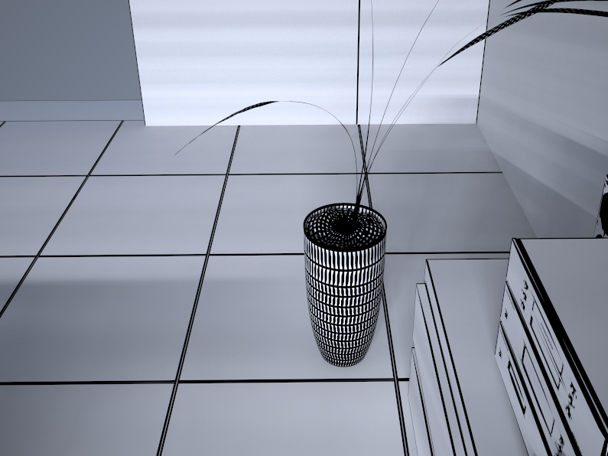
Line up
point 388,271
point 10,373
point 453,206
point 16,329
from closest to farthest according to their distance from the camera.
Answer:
point 10,373
point 16,329
point 388,271
point 453,206

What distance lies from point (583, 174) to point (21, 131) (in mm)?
2631

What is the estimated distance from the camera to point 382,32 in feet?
10.2

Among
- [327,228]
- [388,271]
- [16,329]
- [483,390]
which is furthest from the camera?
[388,271]

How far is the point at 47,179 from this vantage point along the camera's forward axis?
2.92 metres

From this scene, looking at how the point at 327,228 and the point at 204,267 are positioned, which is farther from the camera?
the point at 204,267

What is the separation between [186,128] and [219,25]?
0.55m

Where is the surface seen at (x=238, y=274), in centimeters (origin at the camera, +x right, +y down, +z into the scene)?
(-22, 15, 232)

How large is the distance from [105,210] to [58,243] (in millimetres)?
259

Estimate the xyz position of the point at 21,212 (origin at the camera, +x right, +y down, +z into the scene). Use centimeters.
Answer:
(-111, -6, 269)

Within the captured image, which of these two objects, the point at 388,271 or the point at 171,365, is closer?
the point at 171,365

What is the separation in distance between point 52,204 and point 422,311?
5.85 feet

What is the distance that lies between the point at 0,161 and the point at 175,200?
928 mm

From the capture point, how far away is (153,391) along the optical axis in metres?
1.89

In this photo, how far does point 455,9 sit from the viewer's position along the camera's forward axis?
304 centimetres

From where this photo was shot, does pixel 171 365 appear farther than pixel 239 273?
No

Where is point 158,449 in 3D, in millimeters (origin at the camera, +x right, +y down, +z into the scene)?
(-356, 539, 1730)

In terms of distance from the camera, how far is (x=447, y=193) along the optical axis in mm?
2758

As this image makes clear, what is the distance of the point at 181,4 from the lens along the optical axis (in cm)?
305

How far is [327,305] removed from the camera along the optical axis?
1.78 m

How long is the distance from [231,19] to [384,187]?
3.56 feet

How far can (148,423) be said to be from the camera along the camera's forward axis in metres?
1.80

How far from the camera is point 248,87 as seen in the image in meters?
3.26
